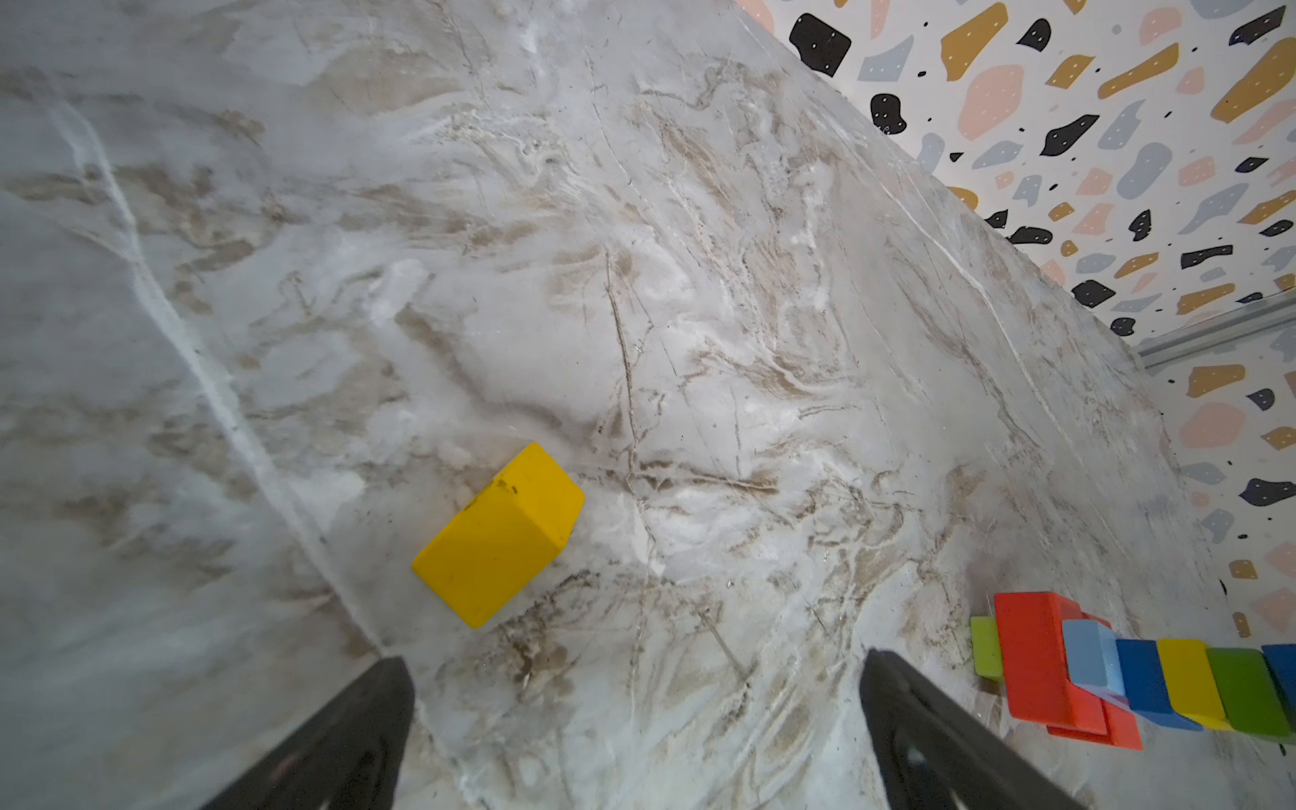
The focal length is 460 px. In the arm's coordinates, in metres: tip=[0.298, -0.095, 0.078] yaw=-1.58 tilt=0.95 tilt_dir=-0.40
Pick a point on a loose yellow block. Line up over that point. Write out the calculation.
Loose yellow block: pixel (501, 538)
Where the gripper would land: (532, 667)
Gap right in the picture ≈ -0.019 m
Gap up in the picture ≈ 0.035 m
Picture right, in the arm's axes = (cos(yaw), sin(yaw)) = (cos(-1.58), sin(-1.58)) = (-0.009, -1.000)
Picture up, in the arm's axes = (-sin(yaw), cos(yaw)) = (1.000, -0.009)
Move = gap right × picture right + gap up × picture up = -0.019 × (-0.009, -1.000) + 0.035 × (1.000, -0.009) = (0.035, 0.019) m
New position = tip + move = (0.298, -0.095) + (0.035, 0.019) = (0.333, -0.076) m
Distance to move = √(0.035² + 0.019²) = 0.040 m
Already lined up (within 0.02 m)? 0.040 ≥ 0.02, so no
